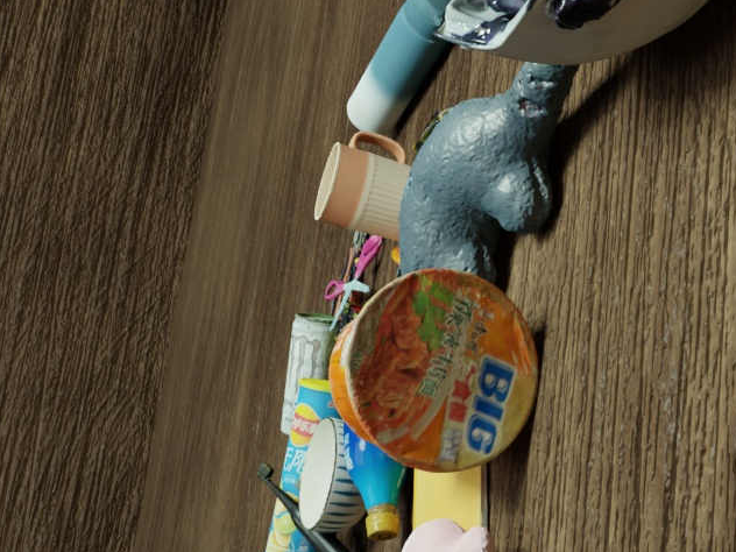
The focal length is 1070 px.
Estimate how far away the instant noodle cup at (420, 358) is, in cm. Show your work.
Opposite edges: (329, 370), (537, 370)
True size ≈ 16.1 cm
Size in pixels = 537 − 329 = 208 px
Distance from the camera = focal length × true size / size in pixels = 1070 × 16.1 / 208 = 82.8 cm
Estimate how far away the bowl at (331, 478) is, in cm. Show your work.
Opposite edges: (320, 422), (348, 529)
True size ≈ 11.3 cm
Size in pixels = √((348 − 320)² + (529 − 422)²) = 111 px
Distance from the camera = focal length × true size / size in pixels = 1070 × 11.3 / 111 = 108.9 cm
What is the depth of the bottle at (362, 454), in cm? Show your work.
Opposite edges: (338, 338), (396, 535)
True size ≈ 19.9 cm
Size in pixels = √((396 − 338)² + (535 − 338)²) = 205 px
Distance from the camera = focal length × true size / size in pixels = 1070 × 19.9 / 205 = 103.9 cm
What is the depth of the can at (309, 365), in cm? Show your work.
Opposite edges: (306, 313), (287, 433)
True size ≈ 14.7 cm
Size in pixels = √((306 − 287)² + (433 − 313)²) = 121 px
Distance from the camera = focal length × true size / size in pixels = 1070 × 14.7 / 121 = 130.0 cm
